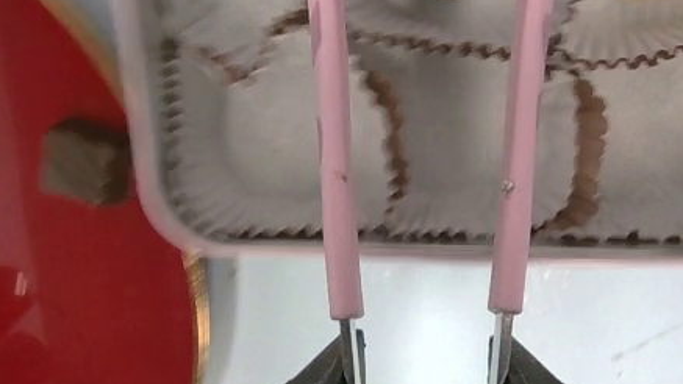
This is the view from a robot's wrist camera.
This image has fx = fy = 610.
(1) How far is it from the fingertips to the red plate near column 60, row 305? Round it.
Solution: 18 cm
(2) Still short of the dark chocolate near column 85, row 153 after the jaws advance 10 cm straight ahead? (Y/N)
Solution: N
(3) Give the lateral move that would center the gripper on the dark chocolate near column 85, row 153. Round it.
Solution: Left: 12 cm
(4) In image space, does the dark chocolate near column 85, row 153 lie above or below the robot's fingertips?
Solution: Above
